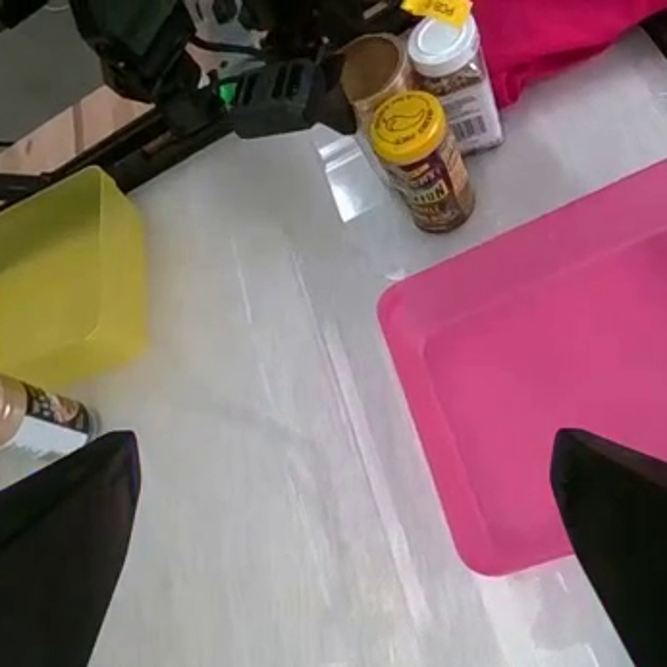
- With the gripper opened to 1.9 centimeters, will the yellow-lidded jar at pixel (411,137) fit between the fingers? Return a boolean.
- False
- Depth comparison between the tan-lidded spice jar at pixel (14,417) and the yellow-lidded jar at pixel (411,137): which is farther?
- The tan-lidded spice jar.
